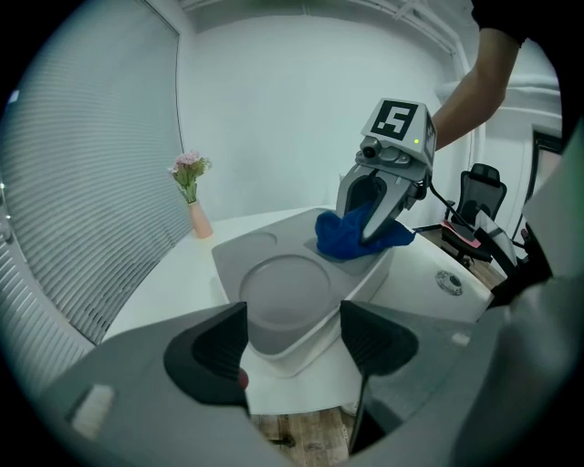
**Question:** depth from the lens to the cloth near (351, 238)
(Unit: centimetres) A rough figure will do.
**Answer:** About 15 cm

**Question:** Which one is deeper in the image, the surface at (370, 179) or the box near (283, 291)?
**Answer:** The surface at (370, 179)

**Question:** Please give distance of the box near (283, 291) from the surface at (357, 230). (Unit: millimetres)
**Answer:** About 107 mm

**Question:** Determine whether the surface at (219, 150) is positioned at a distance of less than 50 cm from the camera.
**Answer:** No

